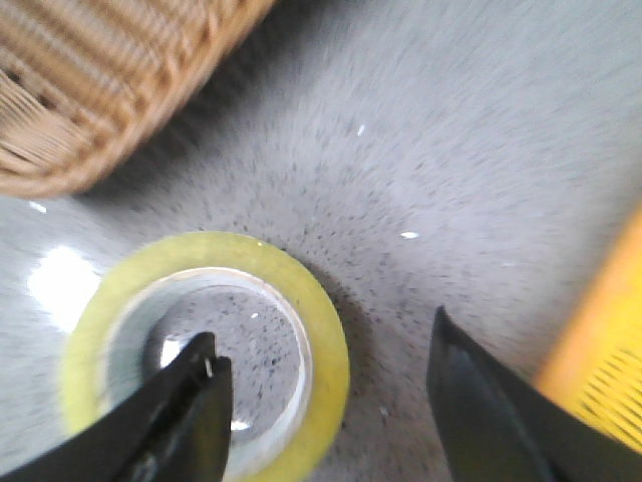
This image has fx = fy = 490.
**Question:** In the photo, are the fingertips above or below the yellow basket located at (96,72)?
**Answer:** below

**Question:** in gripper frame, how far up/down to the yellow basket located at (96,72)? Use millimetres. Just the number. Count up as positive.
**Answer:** 56

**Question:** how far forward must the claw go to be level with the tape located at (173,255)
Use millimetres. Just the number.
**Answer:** 91

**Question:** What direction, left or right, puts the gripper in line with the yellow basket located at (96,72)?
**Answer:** left

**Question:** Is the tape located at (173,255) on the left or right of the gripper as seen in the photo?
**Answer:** left

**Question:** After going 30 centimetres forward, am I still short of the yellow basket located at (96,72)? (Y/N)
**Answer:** N

